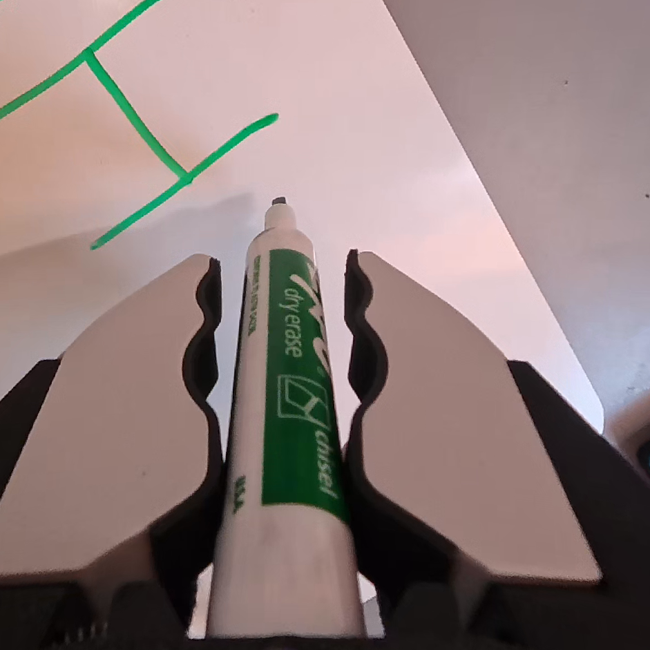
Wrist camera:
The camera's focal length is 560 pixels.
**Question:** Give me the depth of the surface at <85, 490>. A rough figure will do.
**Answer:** Depth: 3in.

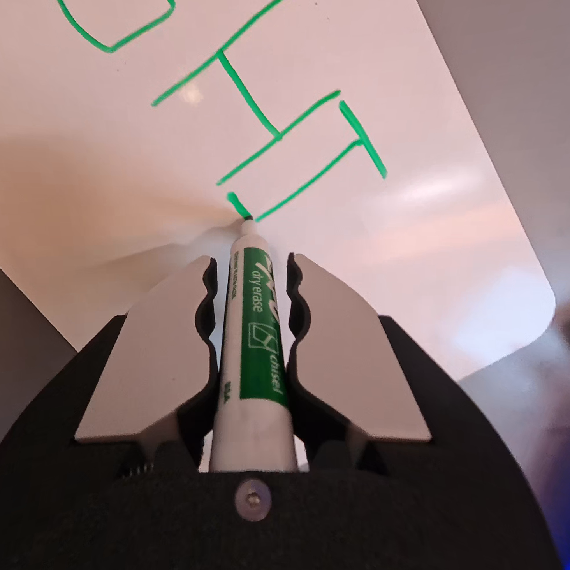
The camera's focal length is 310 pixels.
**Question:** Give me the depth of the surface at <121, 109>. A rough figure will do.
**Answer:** Depth: 5in.

